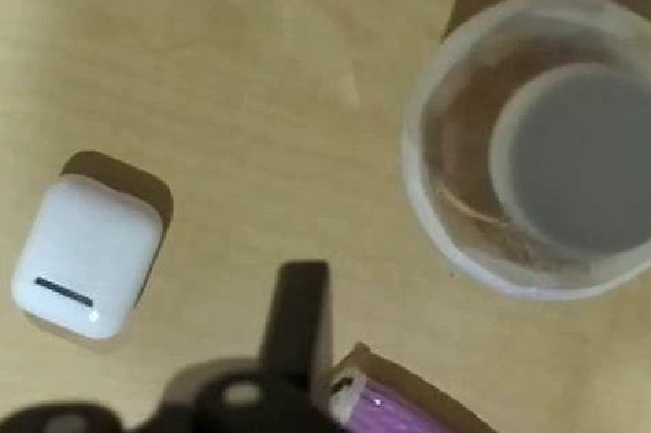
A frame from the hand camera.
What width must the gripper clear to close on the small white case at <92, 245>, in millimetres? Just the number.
43
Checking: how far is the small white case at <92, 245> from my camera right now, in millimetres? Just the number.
353
